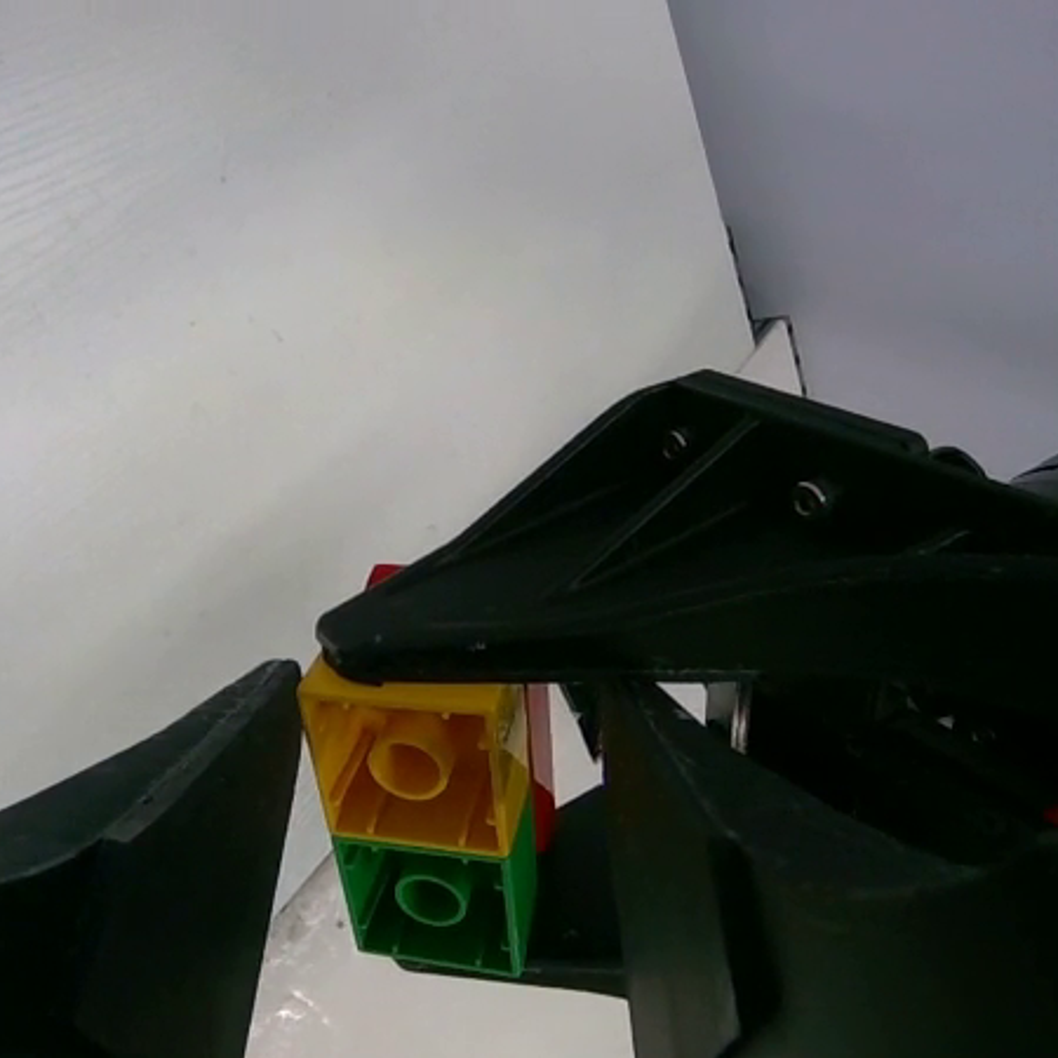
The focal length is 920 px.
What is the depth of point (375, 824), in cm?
15.1
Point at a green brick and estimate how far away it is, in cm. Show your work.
Pixel: (429, 906)
Opposite edges: (354, 920), (535, 887)
Apparent size = sqrt((535 - 354)^2 + (920 - 887)^2) = 184 px
Real size: about 3.4 cm
Depth = focal length * real size / apparent size = 920 * 3.4 / 184 = 17.0 cm
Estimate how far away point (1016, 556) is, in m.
0.114
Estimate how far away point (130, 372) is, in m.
0.360
